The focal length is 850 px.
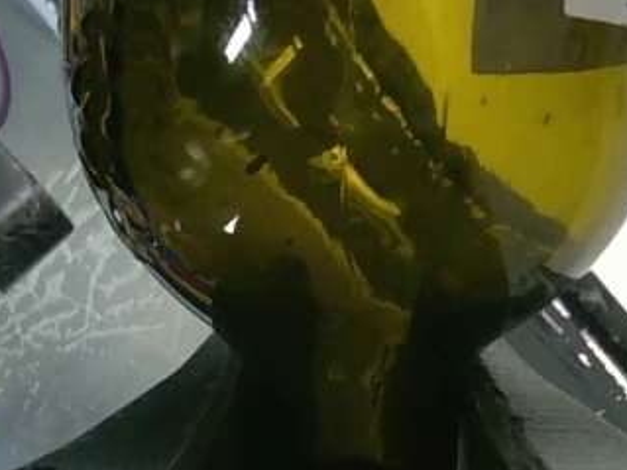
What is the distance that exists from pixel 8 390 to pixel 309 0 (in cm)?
53.4

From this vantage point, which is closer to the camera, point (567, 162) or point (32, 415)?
point (567, 162)

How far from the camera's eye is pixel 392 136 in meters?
0.09

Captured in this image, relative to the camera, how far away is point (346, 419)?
97 millimetres

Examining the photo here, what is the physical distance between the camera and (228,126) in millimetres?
89

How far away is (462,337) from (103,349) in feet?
1.48

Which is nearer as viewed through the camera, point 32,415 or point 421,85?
point 421,85

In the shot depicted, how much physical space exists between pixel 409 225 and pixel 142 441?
0.114 ft

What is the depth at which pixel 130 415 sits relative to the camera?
0.10 metres

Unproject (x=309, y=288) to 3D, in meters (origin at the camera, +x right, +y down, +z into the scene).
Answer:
(0.000, 0.006, 0.091)

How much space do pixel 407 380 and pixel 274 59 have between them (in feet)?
0.13

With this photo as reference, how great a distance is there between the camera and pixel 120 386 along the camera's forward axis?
51.4cm

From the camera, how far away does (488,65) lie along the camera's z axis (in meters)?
0.09

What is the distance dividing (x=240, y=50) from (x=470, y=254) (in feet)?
0.10

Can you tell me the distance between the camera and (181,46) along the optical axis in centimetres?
9.0

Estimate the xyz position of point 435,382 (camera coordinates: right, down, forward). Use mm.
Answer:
(14, 17, 99)

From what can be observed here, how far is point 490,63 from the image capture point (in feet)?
0.28

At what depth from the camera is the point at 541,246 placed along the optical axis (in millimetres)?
94

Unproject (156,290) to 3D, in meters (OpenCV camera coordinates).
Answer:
(-0.089, 0.031, 0.495)
